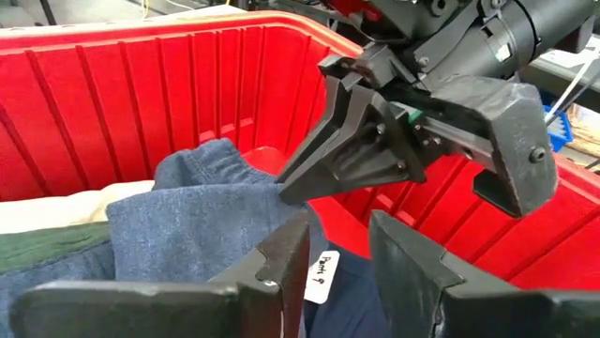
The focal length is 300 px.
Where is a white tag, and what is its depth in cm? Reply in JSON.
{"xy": [323, 273], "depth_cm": 21.9}
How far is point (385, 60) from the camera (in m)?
0.16
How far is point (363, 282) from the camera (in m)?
0.23
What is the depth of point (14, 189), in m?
0.27
